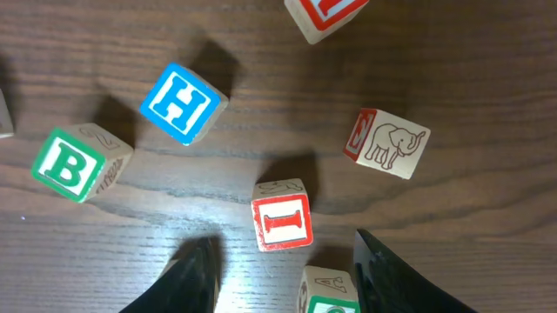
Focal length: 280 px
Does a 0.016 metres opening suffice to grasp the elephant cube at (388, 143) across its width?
nope
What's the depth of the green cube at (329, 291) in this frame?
about 0.163 metres
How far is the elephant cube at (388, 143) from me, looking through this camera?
about 0.143 metres
